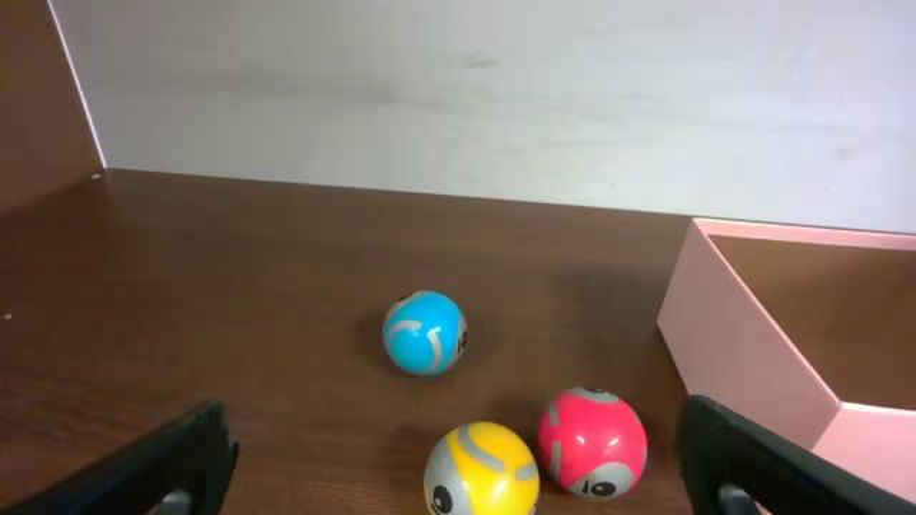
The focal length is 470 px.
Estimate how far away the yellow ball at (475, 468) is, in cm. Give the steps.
Physical size ≈ 5.5 cm
Opposite edges: (427, 468), (536, 468)
Apparent size = 536 - 427 = 109 px
Distance = focal length × physical size / apparent size = 470 × 5.5 / 109 = 23.7 cm
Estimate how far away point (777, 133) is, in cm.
55.9
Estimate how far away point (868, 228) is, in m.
0.60
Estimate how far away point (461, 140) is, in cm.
60.6
